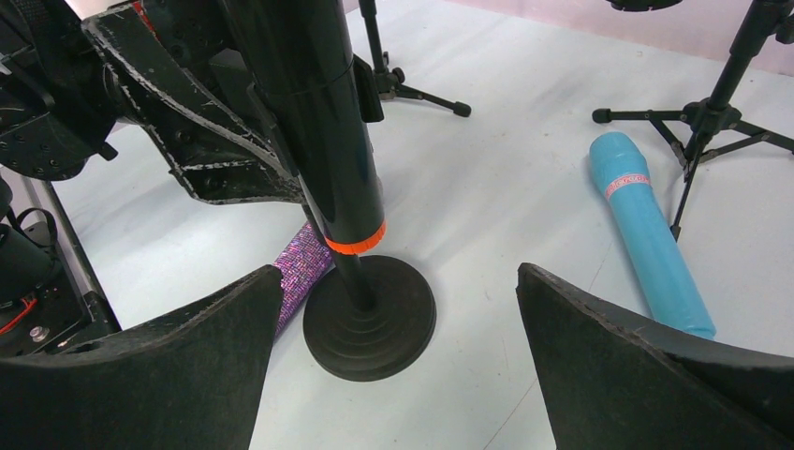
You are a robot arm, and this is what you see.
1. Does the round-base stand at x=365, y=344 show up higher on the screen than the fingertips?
no
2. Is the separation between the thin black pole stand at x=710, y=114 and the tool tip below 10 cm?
no
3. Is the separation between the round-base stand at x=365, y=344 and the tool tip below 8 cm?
no
